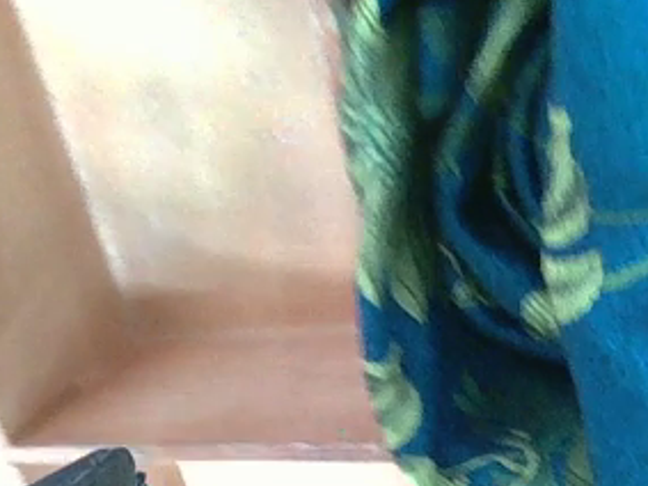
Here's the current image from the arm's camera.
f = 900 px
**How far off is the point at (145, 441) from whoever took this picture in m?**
0.156 m or so.

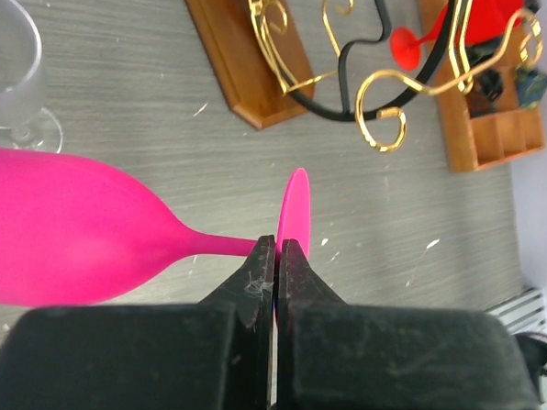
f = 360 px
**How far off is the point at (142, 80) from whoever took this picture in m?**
0.396 m or so.

